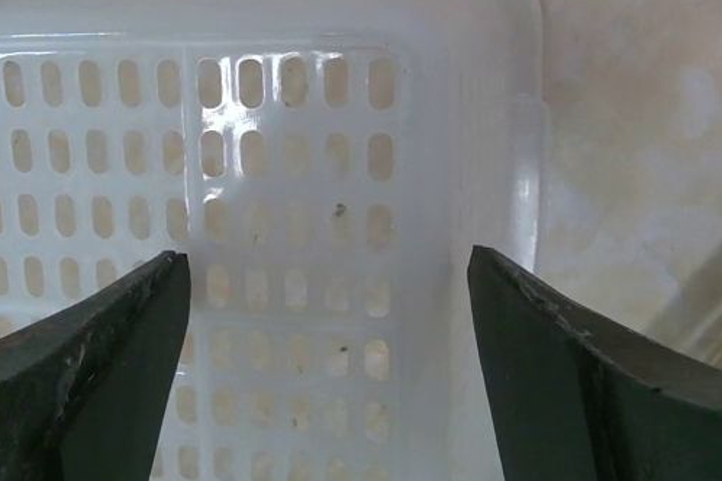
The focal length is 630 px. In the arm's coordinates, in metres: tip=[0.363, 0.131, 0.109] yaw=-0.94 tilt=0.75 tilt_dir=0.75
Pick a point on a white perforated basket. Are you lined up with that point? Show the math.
White perforated basket: at (34, 106)
Spot straight below the gripper: (332, 250)
Error right in the picture: about -0.083 m
Error up in the picture: about 0.036 m
Picture right, in the arm's axes = (cos(yaw), sin(yaw)) = (cos(-0.94), sin(-0.94)) = (0.590, -0.808)
Picture up, in the arm's axes = (-sin(yaw), cos(yaw)) = (0.808, 0.590)
Move = error right * picture right + error up * picture up = -0.083 * (0.590, -0.808) + 0.036 * (0.808, 0.590) = (-0.020, 0.088) m
Goal = tip + move = (0.363, 0.131) + (-0.020, 0.088) = (0.343, 0.219) m
Length of the move = sqrt((-0.020)^2 + 0.088^2) = 0.090 m
Lined up (within 0.02 m)? 0.090 >= 0.02, so no
